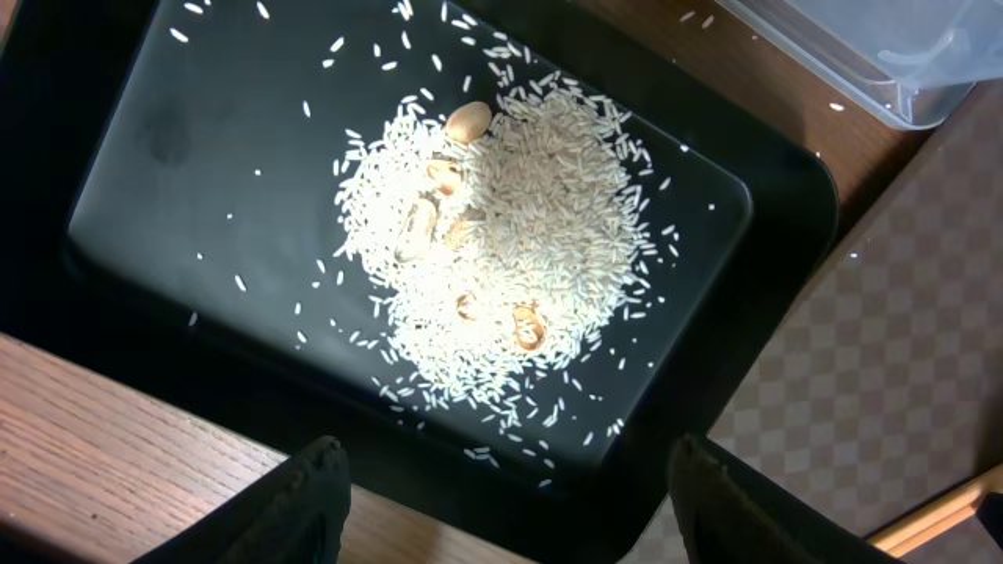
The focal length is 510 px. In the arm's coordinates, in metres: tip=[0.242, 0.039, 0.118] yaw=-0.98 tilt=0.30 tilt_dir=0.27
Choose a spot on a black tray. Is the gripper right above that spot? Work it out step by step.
Black tray: at (88, 287)
Going straight down, the gripper lands at: (474, 311)
Offset right in the picture ≈ -0.157 m
Offset up in the picture ≈ 0.010 m
Picture right, in the arm's axes = (cos(yaw), sin(yaw)) = (cos(-0.98), sin(-0.98)) = (0.557, -0.830)
Picture up, in the arm's axes = (-sin(yaw), cos(yaw)) = (0.830, 0.557)
Move = offset right * picture right + offset up * picture up = -0.157 * (0.557, -0.830) + 0.010 * (0.830, 0.557) = (-0.079, 0.136) m
Target = tip + move = (0.242, 0.039) + (-0.079, 0.136) = (0.163, 0.175) m
Length of the move = sqrt((-0.079)^2 + 0.136^2) = 0.157 m
Lined up (within 0.02 m)? 0.157 >= 0.02, so no
